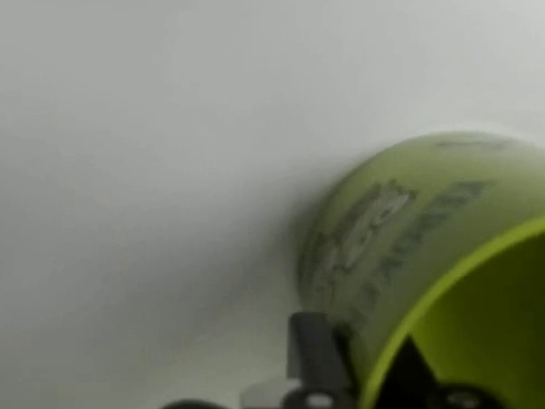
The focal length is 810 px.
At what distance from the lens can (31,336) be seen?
0.740ft

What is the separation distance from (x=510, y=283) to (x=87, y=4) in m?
0.134

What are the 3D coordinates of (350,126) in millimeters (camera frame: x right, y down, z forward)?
(20, -20, 219)

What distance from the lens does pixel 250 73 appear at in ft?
0.698

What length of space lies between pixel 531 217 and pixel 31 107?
0.130m

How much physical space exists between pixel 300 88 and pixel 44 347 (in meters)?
0.102

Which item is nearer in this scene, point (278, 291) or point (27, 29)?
point (27, 29)

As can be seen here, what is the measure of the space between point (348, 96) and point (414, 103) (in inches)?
0.68

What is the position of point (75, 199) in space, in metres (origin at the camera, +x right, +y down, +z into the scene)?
(-0.053, -0.001, 0.217)

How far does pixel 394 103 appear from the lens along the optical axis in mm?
219

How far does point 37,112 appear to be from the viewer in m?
0.210

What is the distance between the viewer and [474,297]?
0.756 feet

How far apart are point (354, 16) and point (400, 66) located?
1.8 cm

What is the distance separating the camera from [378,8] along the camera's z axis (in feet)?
0.695

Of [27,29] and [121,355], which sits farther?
[121,355]

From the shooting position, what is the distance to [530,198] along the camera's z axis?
0.146 m

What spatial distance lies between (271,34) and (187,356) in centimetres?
9.3

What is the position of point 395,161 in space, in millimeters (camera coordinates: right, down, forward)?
(30, -10, 203)

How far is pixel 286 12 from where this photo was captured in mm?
210

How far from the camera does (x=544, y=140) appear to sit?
8.87 inches
